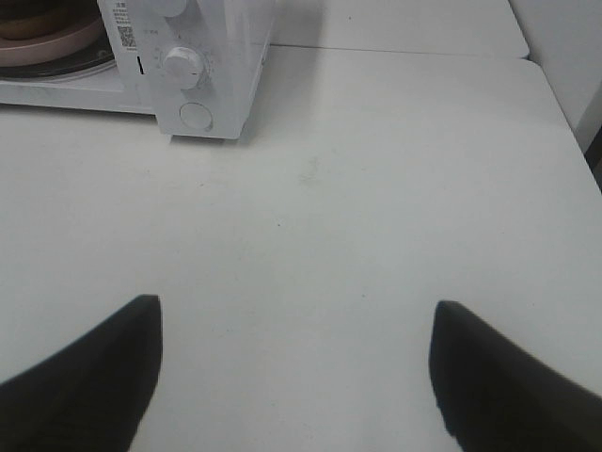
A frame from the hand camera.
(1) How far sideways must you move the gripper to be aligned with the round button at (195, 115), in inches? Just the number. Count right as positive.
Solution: -4.2
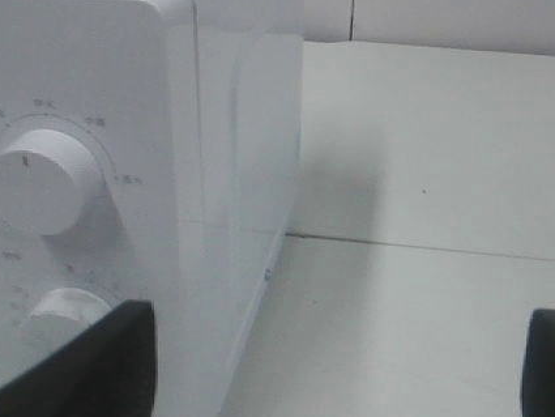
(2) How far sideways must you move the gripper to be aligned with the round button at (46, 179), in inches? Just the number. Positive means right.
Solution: -4.1
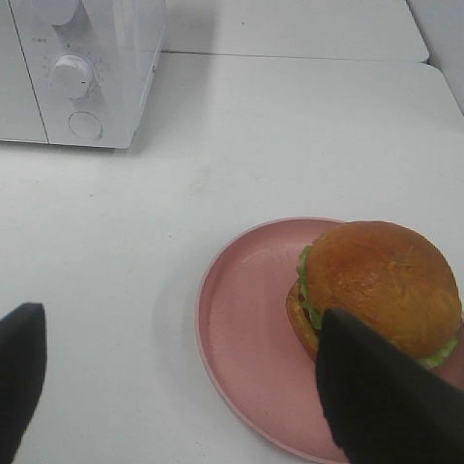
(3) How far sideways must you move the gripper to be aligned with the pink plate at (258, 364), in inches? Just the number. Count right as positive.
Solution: 2.3
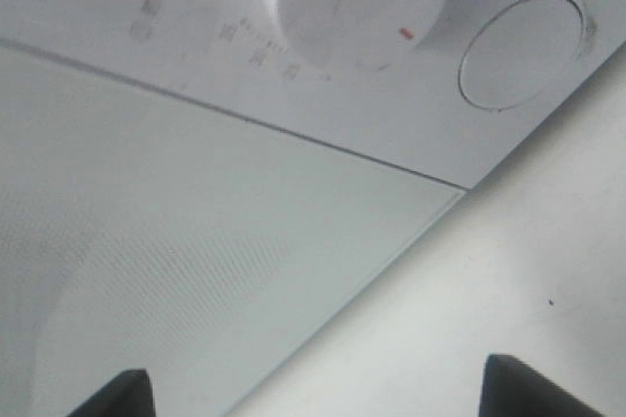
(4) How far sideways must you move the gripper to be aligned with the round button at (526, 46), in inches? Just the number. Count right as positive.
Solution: 2.3
